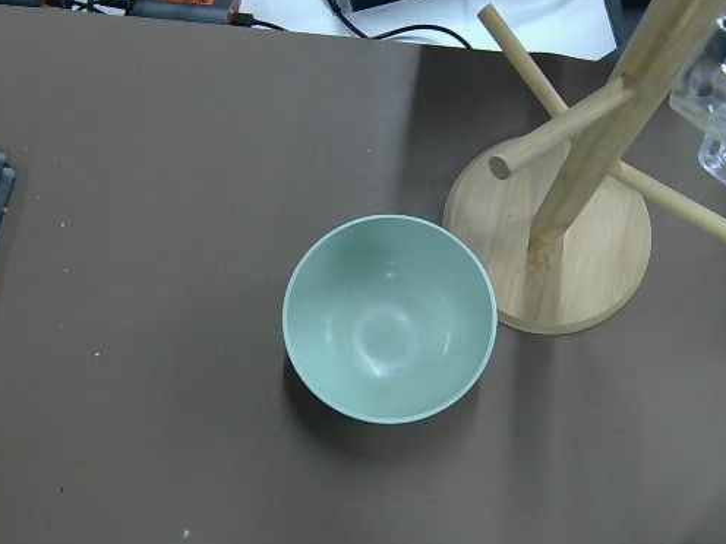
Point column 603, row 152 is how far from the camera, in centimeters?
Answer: roughly 33.0 cm
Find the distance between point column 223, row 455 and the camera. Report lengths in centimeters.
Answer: roughly 45.9 cm
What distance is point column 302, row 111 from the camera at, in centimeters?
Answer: roughly 52.7 cm
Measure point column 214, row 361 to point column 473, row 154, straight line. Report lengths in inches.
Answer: roughly 9.6 in
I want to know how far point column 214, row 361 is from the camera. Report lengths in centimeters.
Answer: roughly 47.7 cm
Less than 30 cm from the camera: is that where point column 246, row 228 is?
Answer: no
